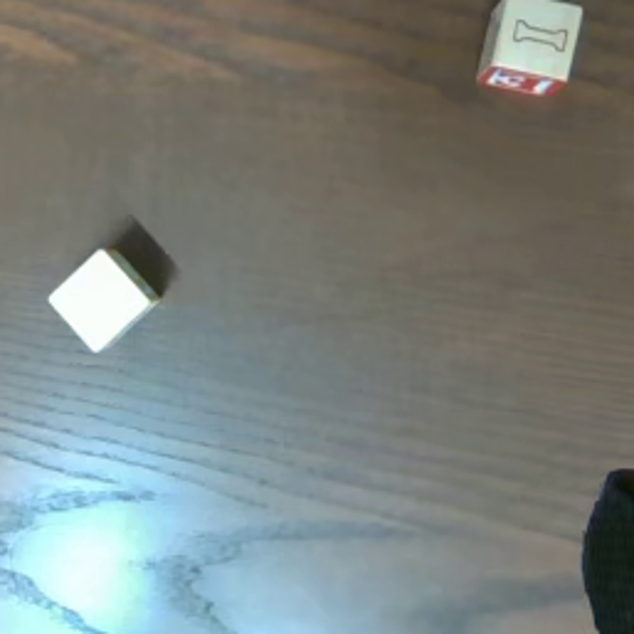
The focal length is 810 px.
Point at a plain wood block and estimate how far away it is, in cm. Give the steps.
Pixel: (102, 299)
Opposite edges: (73, 329), (133, 270)
Apparent span = √((133 - 73)² + (329 - 270)²) = 84 px
Physical span ≈ 3.4 cm
Distance = focal length · physical span / apparent span = 810 · 3.4 / 84 = 32.8 cm
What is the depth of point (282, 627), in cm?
33.4
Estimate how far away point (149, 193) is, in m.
0.350
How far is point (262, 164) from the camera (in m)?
0.346
